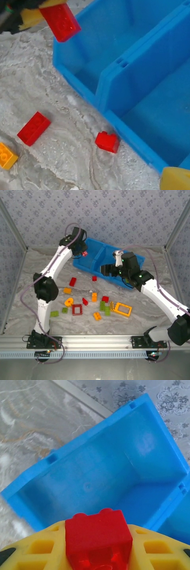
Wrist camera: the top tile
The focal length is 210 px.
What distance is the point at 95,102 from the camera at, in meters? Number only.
0.339
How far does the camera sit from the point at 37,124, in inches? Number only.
15.8
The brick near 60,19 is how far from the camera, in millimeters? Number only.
267
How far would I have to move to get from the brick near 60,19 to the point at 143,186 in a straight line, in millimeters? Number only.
265
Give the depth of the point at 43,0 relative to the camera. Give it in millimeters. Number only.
217
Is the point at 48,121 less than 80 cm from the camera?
Yes.
